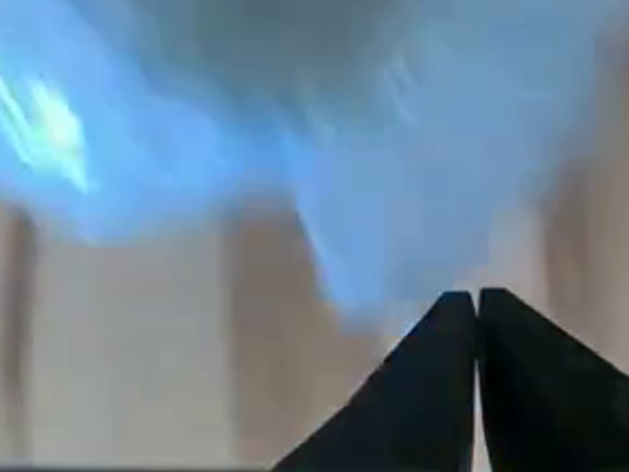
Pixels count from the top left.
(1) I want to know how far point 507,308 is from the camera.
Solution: approx. 3.8 inches
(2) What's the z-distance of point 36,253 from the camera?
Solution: approx. 7.5 inches
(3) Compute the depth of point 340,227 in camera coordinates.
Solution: approx. 7.7 inches
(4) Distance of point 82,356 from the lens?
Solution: approx. 7.4 inches
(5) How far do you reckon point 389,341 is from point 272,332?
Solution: approx. 1.2 inches
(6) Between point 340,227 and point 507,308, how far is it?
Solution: approx. 4.1 inches
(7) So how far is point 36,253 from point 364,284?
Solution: approx. 3.3 inches
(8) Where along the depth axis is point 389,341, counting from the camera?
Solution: approx. 7.6 inches
